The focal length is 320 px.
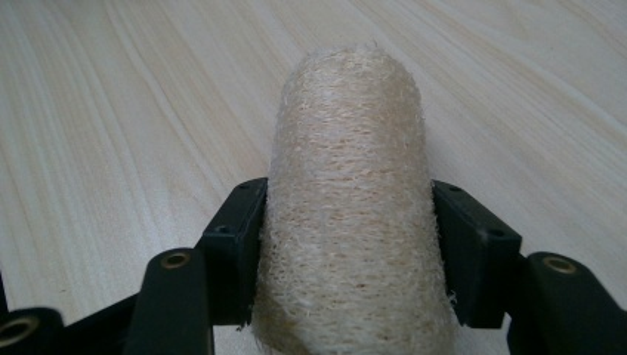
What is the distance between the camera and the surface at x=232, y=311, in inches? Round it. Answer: 3 inches
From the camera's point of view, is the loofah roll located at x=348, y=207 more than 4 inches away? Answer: nope
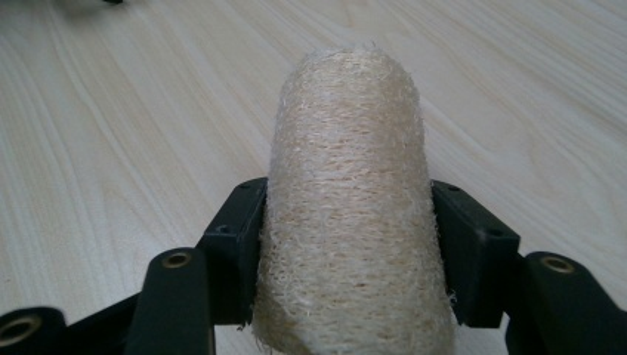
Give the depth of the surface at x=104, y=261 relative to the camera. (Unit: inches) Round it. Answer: 6 inches
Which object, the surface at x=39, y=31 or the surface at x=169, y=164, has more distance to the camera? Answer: the surface at x=39, y=31
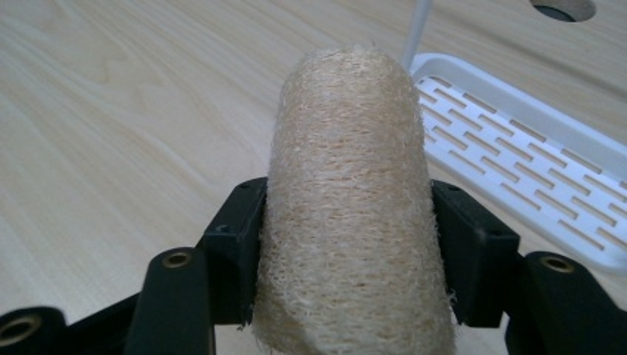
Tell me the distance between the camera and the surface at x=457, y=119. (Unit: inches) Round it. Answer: 8 inches
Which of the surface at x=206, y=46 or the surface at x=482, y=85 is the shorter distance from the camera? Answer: the surface at x=482, y=85
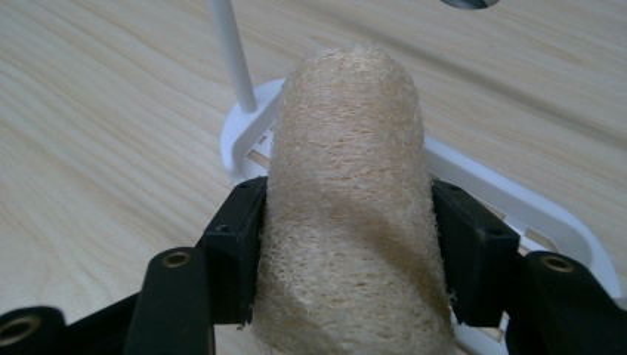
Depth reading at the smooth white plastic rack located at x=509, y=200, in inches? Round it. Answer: 5 inches
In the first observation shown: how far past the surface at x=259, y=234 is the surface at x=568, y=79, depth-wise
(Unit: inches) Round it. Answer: 2 inches
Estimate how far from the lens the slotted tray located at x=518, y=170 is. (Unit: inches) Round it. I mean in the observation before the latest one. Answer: 7 inches
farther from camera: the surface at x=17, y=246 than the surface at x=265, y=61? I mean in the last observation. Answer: nope
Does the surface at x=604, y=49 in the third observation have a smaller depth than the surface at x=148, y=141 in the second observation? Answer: nope
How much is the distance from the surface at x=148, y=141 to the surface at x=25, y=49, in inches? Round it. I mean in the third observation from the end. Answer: 5 inches
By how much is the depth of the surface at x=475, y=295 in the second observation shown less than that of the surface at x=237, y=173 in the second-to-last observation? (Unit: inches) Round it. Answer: 4 inches
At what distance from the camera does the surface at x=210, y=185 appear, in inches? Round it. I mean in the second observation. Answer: 6 inches
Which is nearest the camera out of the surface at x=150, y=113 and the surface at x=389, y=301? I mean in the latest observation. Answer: the surface at x=389, y=301
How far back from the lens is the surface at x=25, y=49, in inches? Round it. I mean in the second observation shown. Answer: 8 inches
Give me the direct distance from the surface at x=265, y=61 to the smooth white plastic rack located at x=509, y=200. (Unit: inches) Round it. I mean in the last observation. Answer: 6 inches
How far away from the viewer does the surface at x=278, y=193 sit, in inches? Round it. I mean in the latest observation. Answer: 3 inches
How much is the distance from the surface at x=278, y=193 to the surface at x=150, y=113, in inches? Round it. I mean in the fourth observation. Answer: 5 inches
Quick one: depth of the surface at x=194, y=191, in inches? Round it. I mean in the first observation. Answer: 5 inches
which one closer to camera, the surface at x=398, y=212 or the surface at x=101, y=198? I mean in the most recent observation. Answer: the surface at x=398, y=212
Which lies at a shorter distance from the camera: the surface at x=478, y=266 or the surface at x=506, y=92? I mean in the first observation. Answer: the surface at x=478, y=266
